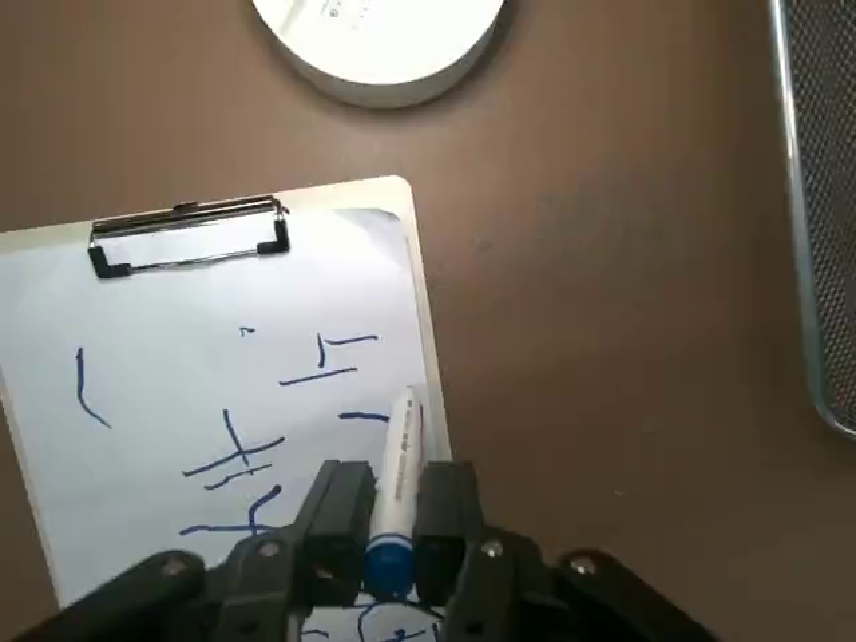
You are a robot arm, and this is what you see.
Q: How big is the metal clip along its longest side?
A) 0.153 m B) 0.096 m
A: B
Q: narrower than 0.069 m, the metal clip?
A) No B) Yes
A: B
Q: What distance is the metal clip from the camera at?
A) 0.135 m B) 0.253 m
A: B
